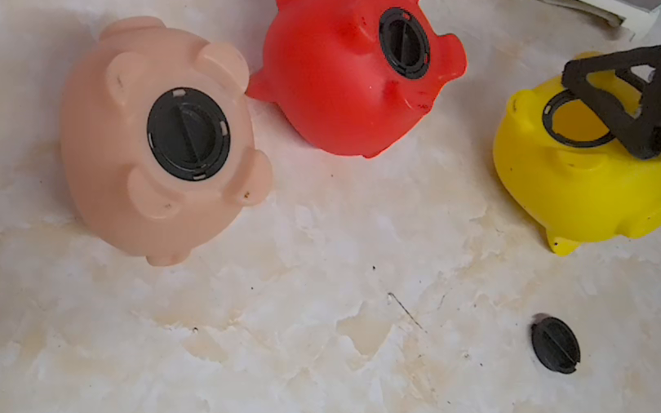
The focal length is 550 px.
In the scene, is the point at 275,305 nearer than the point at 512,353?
Yes

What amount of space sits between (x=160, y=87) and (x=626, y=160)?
1.038 ft

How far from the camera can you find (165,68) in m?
0.250

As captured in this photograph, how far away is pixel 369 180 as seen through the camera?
0.430 m

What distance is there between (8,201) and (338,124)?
0.671 feet

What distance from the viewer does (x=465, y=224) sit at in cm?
46.5

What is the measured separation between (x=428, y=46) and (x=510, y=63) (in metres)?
0.225

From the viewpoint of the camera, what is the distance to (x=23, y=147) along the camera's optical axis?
11.66 inches

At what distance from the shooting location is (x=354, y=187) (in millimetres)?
421

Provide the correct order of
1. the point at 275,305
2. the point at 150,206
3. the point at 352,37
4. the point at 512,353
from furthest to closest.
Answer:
the point at 512,353 → the point at 275,305 → the point at 352,37 → the point at 150,206

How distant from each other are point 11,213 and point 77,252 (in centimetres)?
4.4

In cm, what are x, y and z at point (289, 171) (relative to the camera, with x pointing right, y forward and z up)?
(-3.2, 39.5, 2.4)

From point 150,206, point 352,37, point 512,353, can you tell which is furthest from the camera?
point 512,353

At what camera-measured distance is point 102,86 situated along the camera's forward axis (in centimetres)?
23.1

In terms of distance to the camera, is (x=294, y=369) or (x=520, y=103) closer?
(x=294, y=369)

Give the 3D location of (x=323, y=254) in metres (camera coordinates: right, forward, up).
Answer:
(-0.009, 0.387, -0.030)

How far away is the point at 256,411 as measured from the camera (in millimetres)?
324

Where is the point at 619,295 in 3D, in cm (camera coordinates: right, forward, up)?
(21.8, 52.4, -6.6)

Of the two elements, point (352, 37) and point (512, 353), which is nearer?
point (352, 37)

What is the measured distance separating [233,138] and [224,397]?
0.144 metres

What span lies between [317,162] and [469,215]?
0.132 metres

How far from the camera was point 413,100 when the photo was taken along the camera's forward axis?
1.144 ft

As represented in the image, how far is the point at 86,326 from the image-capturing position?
28.5 cm
